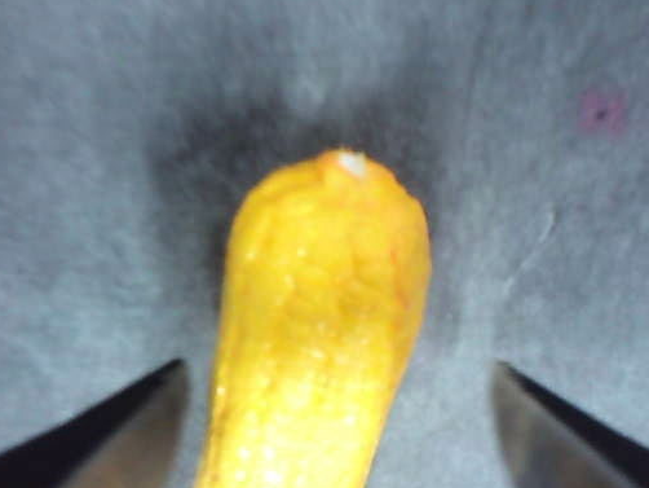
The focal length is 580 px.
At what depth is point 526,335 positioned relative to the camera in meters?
0.142

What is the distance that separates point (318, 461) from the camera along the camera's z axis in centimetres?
11.6

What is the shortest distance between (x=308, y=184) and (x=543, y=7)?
67 millimetres

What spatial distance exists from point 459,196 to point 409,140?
18 mm

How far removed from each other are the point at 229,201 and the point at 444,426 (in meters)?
0.079

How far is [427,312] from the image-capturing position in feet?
0.470

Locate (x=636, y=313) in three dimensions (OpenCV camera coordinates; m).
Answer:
(0.076, 0.017, 0.139)

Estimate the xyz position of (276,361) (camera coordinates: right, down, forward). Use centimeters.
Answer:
(-0.9, 2.3, 11.2)

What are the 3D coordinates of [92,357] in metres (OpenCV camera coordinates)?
(-0.060, 0.030, 0.153)

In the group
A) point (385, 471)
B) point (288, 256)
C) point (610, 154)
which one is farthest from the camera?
point (385, 471)

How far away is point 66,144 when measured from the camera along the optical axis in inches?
5.58

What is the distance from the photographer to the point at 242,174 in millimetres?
140

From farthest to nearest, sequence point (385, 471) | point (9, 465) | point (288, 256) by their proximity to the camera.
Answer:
point (385, 471)
point (288, 256)
point (9, 465)

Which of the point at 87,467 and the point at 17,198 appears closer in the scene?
the point at 87,467

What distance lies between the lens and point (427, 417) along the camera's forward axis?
0.490ft

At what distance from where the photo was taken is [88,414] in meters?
0.100

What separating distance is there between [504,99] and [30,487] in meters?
0.116

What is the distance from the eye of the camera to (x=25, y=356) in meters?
0.155

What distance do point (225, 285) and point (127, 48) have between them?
0.198 ft

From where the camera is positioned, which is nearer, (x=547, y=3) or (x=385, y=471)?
(x=547, y=3)

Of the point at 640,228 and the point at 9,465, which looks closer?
the point at 9,465

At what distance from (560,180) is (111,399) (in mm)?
106

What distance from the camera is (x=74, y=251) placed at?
14.7 centimetres
